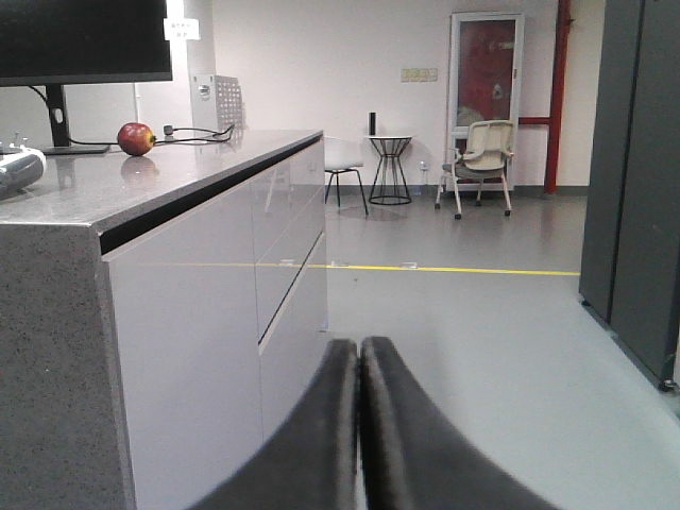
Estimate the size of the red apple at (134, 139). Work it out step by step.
Real size ≈ 7.7 cm
Opposite edges: (123, 151), (147, 127)
Size in the image = sqrt((147 - 123)^2 + (151 - 127)^2) = 34 px
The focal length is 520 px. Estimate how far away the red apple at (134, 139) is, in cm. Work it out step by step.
Distance = focal length * real size / size in the image = 520 * 7.7 / 34 = 117.8 cm
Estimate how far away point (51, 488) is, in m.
0.622
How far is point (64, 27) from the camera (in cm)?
125.5
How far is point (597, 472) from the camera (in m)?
1.531
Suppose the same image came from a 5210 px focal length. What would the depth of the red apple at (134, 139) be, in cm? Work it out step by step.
Distance = focal length * real size / size in the image = 5210 * 7.7 / 34 = 1179.9 cm
